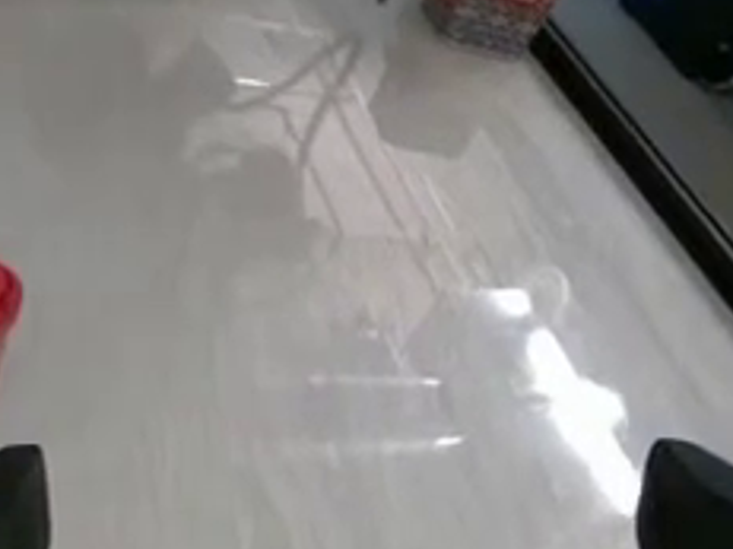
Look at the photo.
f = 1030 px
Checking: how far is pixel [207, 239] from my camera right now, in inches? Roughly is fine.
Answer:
16 in
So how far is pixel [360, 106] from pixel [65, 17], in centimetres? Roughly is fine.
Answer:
16 cm
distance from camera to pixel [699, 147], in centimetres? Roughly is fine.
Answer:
291 cm
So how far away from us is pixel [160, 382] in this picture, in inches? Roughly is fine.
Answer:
14 in
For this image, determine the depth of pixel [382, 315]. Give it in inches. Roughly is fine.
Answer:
17 in
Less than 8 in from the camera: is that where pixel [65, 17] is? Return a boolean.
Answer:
false
